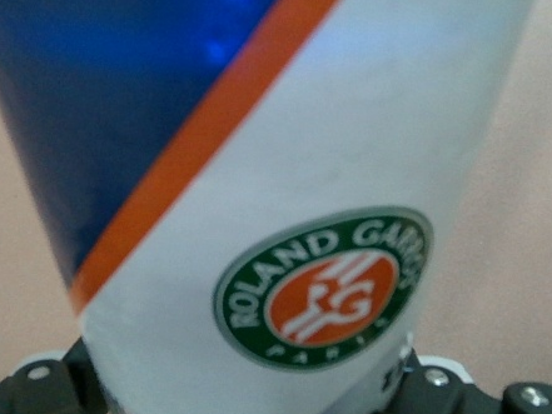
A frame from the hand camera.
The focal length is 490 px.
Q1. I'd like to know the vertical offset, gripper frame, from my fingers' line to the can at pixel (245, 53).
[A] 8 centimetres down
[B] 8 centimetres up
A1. [B] 8 centimetres up

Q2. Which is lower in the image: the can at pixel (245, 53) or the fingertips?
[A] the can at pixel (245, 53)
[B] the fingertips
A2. [B] the fingertips

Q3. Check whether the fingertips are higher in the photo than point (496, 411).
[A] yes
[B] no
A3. [A] yes

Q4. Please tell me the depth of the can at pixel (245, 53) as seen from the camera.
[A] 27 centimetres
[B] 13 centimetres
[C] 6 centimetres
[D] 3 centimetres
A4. [C] 6 centimetres

